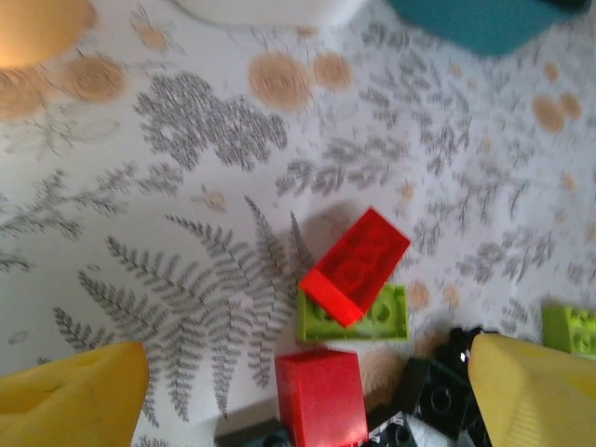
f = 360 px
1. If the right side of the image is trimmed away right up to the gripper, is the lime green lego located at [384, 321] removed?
yes
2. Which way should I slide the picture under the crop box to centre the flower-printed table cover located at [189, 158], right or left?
right
